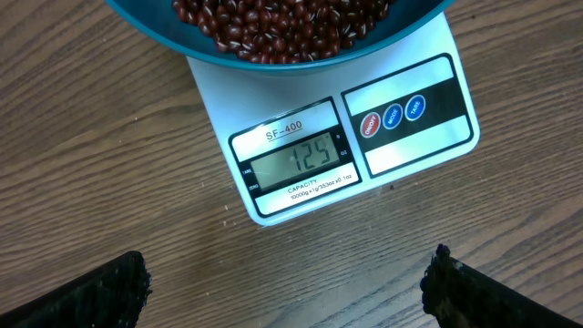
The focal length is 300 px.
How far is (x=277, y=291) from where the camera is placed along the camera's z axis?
20.3cm

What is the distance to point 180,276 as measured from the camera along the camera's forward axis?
0.673 feet

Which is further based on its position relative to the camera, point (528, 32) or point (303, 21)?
point (528, 32)

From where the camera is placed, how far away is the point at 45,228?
208mm

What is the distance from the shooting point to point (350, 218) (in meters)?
0.200

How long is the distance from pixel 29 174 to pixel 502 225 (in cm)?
32.9

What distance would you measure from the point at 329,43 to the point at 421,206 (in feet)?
0.402

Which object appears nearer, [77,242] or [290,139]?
[290,139]

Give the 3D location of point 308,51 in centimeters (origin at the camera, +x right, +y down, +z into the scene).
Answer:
(0.8, -5.6, 14.7)

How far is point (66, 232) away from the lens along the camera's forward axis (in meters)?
0.208

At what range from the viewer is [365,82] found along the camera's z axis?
176mm

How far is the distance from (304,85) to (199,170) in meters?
0.091

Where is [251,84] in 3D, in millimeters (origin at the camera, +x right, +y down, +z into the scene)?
(-25, -48, 178)

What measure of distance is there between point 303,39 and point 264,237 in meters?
0.127

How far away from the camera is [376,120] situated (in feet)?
0.588

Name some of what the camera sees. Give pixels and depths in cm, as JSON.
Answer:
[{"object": "desk", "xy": [91, 164], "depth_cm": 20.6}, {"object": "scale", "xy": [414, 159], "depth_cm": 18.3}, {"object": "display", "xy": [296, 164], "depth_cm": 18.3}]

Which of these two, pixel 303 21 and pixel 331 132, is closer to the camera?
pixel 303 21

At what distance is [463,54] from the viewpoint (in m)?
0.194
